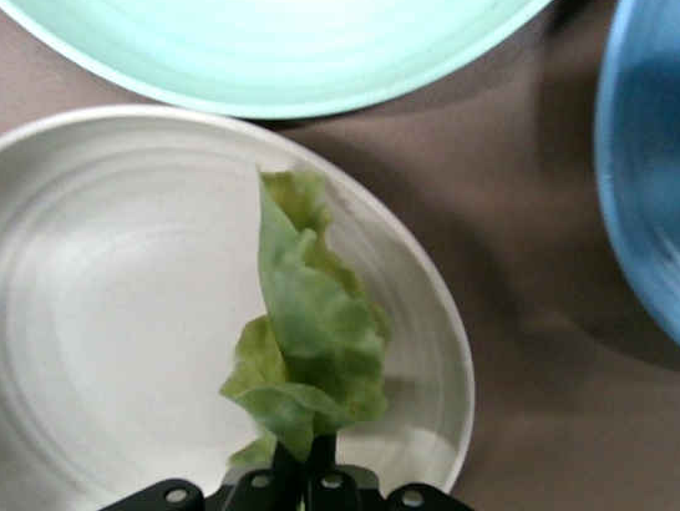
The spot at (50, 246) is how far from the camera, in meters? 0.165 meters.
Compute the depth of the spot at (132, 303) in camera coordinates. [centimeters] 17.4 centimeters.
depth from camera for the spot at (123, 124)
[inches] 5.2 inches.
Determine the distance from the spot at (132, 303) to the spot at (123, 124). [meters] 0.069 meters.
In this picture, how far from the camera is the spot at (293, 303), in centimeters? 12.7 centimeters.
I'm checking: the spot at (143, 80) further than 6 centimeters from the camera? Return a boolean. True
